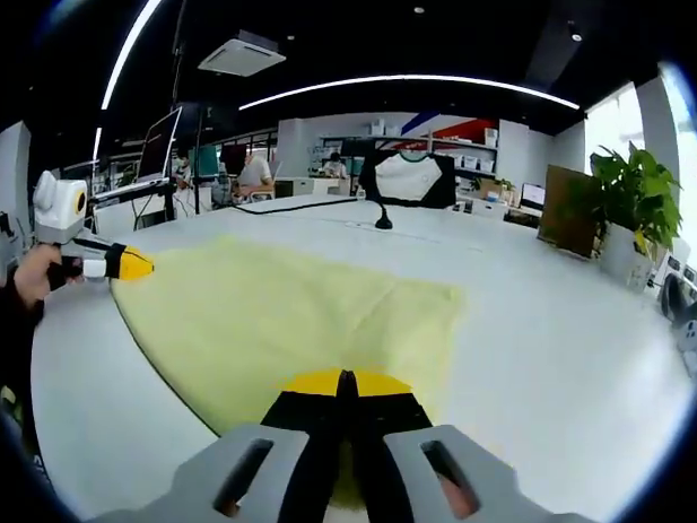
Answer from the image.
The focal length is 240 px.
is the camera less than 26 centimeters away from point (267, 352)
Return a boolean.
true
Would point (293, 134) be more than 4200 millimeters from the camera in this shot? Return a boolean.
true
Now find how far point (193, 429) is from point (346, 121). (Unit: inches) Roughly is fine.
250 inches
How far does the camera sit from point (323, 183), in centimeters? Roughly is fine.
363 centimeters
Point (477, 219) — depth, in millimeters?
779 millimeters
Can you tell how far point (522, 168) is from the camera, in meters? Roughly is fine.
3.63 meters
